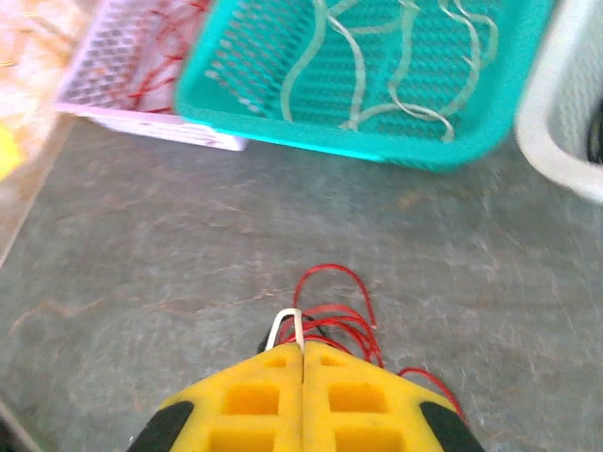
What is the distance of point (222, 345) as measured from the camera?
0.34 meters

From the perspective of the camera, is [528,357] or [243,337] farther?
[243,337]

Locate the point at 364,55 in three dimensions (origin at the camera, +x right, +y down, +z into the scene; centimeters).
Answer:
(5.9, -16.8, 36.7)

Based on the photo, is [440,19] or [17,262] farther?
[17,262]

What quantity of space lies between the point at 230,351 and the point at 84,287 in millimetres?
234

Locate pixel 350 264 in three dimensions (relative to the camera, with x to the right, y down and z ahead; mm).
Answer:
(39, 35, 314)

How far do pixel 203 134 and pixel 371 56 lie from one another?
7.29 inches

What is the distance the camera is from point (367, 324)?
294mm

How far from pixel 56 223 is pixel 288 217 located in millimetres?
370

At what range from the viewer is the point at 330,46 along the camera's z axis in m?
0.39

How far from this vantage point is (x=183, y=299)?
14.91 inches

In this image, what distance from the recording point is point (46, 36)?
0.59 m

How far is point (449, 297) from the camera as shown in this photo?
0.28 metres

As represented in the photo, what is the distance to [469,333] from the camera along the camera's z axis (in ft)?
0.86

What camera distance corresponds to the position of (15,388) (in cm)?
44.9

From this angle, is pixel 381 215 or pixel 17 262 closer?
pixel 381 215

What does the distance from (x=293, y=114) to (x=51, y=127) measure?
0.49 meters

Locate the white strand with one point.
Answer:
[297, 326]
